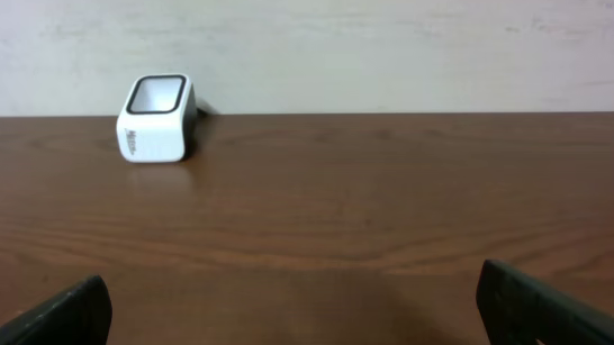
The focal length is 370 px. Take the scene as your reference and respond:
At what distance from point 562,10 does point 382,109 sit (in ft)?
0.91

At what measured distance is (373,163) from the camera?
1.571ft

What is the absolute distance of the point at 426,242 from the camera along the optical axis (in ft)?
1.16

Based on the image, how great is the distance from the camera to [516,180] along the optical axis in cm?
44.3

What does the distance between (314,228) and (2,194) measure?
385 millimetres

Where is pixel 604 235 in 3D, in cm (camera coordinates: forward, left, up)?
(36.1, -28.1, -6.0)

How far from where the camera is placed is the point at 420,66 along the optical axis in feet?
1.89

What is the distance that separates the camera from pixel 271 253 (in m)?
0.34

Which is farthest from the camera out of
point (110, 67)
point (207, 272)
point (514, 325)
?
point (110, 67)

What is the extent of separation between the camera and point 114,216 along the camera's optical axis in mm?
386

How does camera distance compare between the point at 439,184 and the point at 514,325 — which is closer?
the point at 514,325

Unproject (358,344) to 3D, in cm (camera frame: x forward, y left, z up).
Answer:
(26.4, -3.6, -12.3)

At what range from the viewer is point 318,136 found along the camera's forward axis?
0.55 m

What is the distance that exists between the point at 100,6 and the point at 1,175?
0.28 m

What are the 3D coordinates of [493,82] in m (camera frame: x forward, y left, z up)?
(0.586, -0.291, 0.141)

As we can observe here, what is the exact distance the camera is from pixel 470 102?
604mm

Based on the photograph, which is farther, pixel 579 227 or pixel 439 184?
pixel 439 184

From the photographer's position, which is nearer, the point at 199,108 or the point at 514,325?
the point at 514,325

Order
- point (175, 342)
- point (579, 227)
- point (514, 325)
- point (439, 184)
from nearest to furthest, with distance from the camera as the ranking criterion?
point (514, 325) → point (175, 342) → point (579, 227) → point (439, 184)

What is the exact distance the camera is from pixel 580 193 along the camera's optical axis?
0.42 m

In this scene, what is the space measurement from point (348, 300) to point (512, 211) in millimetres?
214

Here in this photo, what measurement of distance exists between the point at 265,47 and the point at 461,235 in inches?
15.28

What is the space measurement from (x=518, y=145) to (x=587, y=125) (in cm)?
14.6
